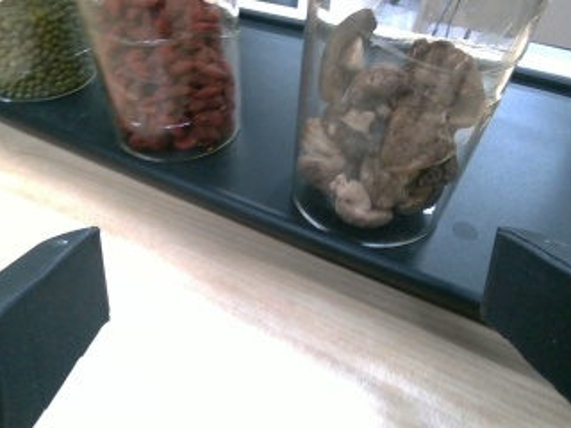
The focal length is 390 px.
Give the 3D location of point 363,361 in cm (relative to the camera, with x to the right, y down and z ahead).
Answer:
(2.5, 4.8, 12.8)

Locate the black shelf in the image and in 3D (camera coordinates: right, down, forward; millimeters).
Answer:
(546, 170), at (123, -21, 191)

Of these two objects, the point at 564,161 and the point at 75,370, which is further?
the point at 564,161

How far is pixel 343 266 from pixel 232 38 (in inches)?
4.40

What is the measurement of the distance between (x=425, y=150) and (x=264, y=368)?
8.8cm

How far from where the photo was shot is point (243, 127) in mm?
202

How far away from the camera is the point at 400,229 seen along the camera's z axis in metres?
0.148

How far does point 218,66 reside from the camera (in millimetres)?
170

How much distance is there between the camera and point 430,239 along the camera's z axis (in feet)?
0.504

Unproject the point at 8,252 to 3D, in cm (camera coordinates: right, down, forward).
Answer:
(-11.1, 1.5, 14.7)

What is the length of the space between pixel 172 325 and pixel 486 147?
0.172m

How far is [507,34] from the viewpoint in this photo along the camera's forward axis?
0.109 m

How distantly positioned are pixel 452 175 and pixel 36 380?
0.436 ft

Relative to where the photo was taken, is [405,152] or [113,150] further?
[113,150]

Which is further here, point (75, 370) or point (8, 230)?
point (8, 230)

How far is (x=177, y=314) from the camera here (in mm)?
134

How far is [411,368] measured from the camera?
12.8 centimetres

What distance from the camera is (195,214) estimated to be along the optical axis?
0.169m
